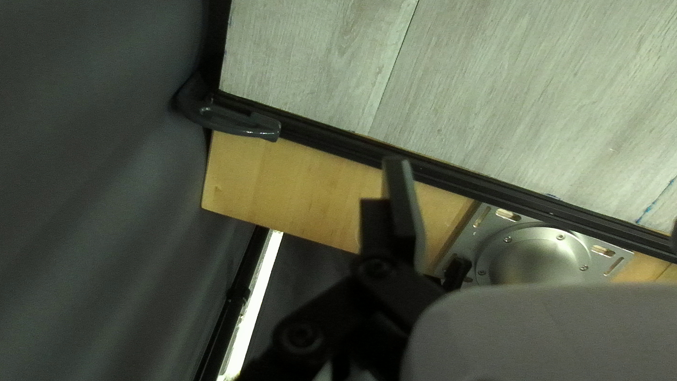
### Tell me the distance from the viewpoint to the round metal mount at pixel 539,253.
0.494 meters.

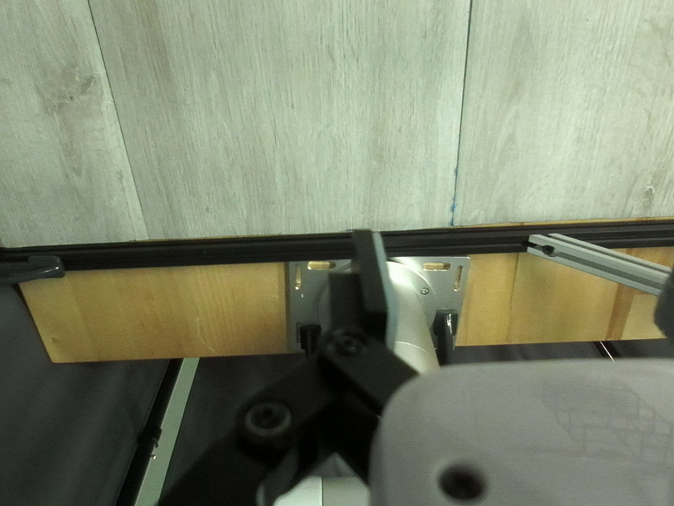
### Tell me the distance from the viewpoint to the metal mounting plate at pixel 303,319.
0.560 meters.

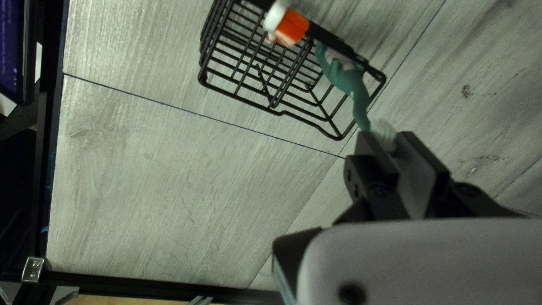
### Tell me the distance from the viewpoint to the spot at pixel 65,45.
0.262 meters.

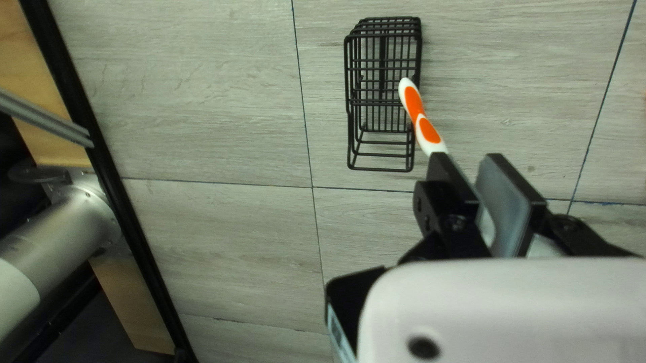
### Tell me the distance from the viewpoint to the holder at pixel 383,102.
0.349 meters.

